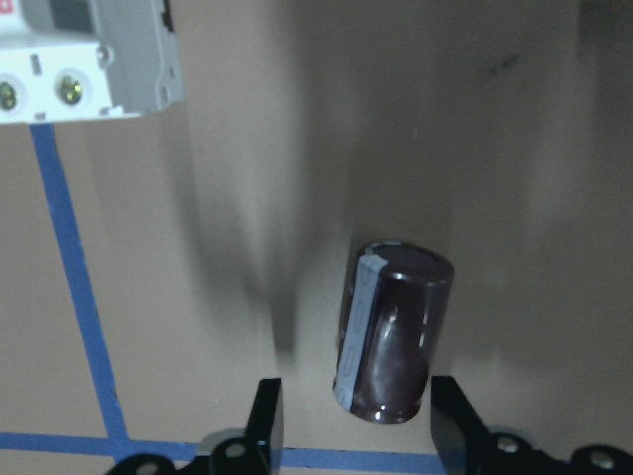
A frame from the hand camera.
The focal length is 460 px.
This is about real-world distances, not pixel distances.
The segment joining pixel (470, 103) and pixel (226, 401) has a length of 14 centimetres.
From pixel (502, 367) to pixel (88, 274) it is 16 centimetres.
The direct distance between pixel (588, 235) and pixel (233, 434) works out to 15 centimetres.
Seen from the camera, pixel (470, 103) lies at a depth of 14 centimetres.
Between pixel (502, 367) and pixel (233, 434), the nearer to the camera turns out to be pixel (502, 367).
